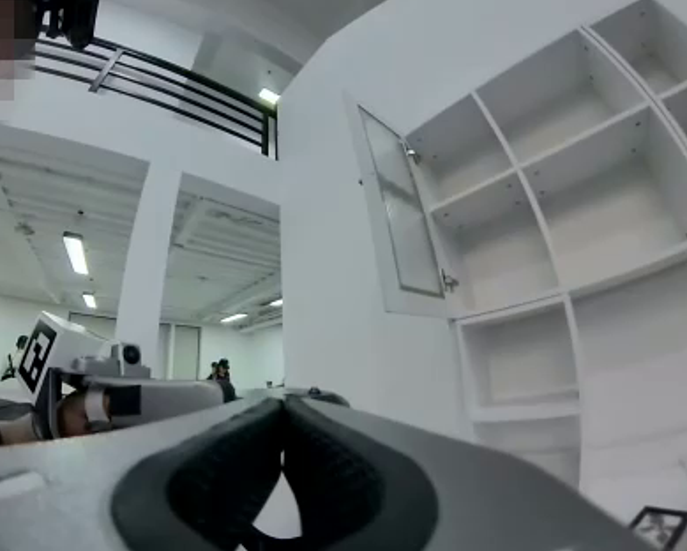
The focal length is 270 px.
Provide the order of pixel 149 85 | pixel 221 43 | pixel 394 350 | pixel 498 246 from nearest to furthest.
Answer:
pixel 498 246 → pixel 394 350 → pixel 149 85 → pixel 221 43

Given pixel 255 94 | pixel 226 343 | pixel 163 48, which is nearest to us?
pixel 163 48

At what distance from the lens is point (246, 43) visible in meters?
2.660

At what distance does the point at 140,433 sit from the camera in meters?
0.060

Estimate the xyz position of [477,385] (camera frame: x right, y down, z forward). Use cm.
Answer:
(38.1, 30.3, 70.6)

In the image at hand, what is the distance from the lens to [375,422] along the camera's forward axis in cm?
9.3

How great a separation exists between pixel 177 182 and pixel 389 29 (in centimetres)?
172.5

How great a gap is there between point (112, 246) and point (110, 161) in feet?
5.971

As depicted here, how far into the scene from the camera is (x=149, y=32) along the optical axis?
182.1 cm

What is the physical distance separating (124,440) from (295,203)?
6.161ft

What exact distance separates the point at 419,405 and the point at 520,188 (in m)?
0.820

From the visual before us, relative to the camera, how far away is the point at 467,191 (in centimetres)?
72.4

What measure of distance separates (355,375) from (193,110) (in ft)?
8.137

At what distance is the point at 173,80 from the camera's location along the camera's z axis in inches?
66.93

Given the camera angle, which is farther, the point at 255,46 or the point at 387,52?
the point at 255,46

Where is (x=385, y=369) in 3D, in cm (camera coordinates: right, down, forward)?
(18.8, 40.0, 112.4)

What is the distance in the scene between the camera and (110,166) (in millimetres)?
1195

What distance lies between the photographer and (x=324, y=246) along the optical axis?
60.36 inches

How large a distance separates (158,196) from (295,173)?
1.009 meters

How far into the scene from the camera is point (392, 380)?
3.570 feet

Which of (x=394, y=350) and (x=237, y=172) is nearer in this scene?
(x=394, y=350)

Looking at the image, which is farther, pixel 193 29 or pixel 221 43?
pixel 221 43

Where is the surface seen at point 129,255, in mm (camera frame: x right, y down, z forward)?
(-1086, -99, 1083)
